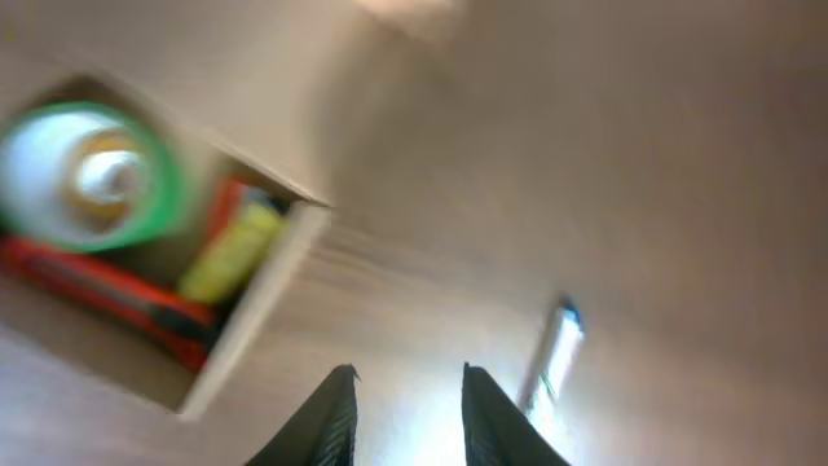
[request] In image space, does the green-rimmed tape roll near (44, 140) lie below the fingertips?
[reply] no
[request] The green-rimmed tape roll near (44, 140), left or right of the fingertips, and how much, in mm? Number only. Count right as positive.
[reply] -243
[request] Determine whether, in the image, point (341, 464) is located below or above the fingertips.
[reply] below
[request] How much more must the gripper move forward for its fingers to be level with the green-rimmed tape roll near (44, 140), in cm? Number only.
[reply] 20.2
